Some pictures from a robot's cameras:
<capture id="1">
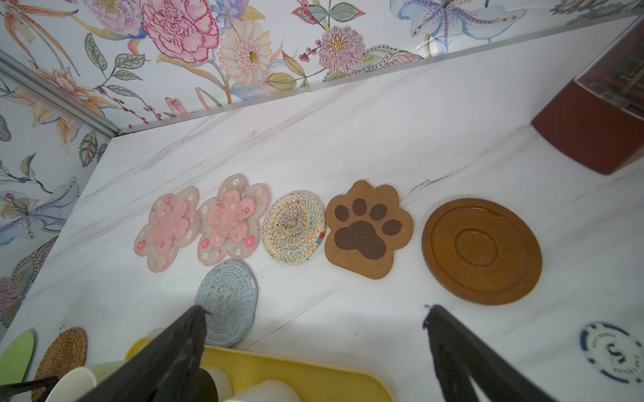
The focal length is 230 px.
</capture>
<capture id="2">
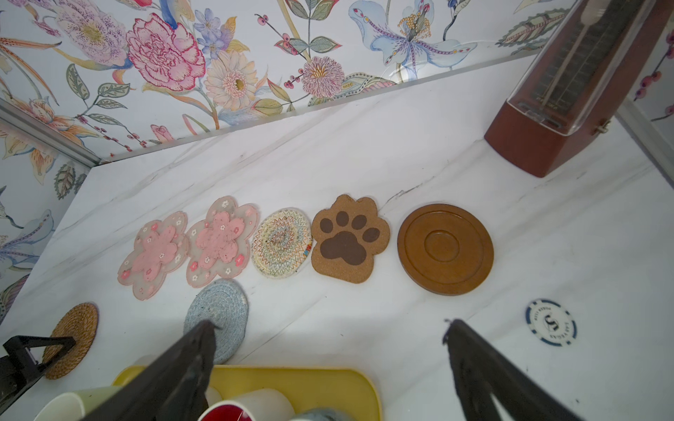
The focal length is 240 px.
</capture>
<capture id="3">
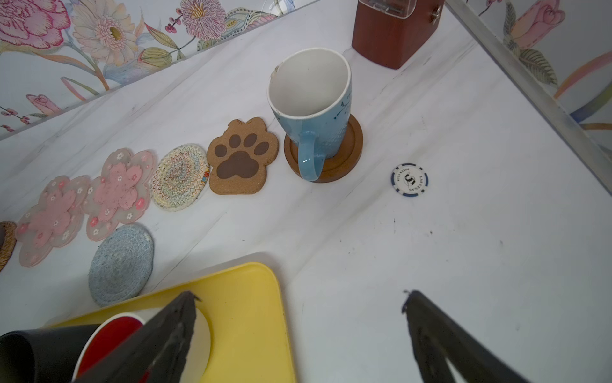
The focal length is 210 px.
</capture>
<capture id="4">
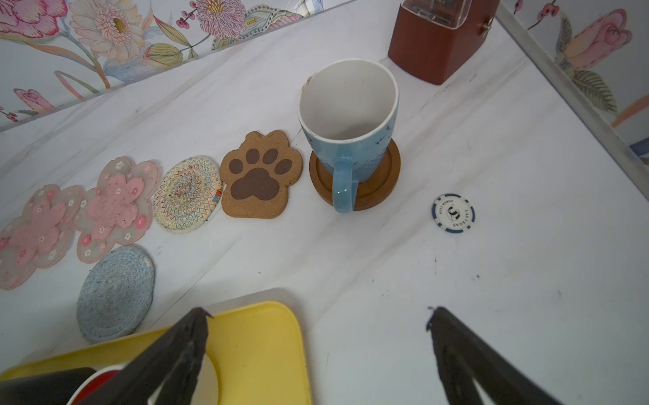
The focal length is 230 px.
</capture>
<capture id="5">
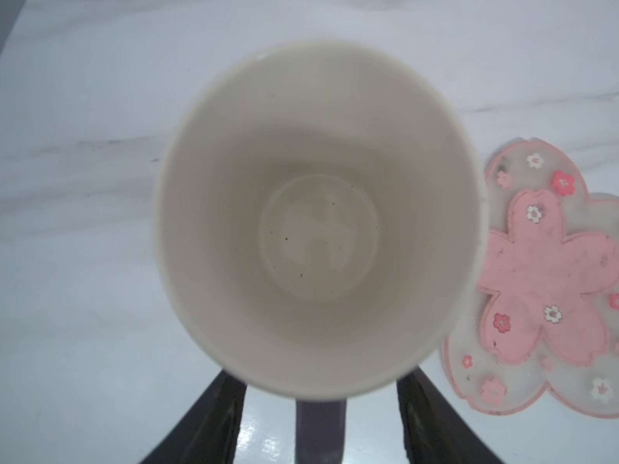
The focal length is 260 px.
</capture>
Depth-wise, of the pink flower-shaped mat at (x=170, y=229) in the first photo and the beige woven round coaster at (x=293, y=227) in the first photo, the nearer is the beige woven round coaster.
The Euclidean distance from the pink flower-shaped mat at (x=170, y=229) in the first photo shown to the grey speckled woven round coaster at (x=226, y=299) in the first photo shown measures 19 cm.
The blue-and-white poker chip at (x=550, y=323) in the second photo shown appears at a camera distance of 24 cm.
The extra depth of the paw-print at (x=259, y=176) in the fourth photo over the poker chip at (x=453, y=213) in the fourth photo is 6 cm.
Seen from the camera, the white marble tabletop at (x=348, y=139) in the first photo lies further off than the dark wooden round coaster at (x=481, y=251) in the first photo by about 13 cm.
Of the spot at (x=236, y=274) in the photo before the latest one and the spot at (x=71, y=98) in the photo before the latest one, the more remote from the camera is the spot at (x=71, y=98) in the photo before the latest one.
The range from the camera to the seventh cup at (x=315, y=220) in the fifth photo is 15 cm.
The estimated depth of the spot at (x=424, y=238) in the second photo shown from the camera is 31 cm.
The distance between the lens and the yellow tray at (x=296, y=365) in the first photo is 26 cm.
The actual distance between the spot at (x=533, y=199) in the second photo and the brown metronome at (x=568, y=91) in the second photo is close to 12 cm.
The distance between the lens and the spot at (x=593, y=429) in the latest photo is 14 cm.
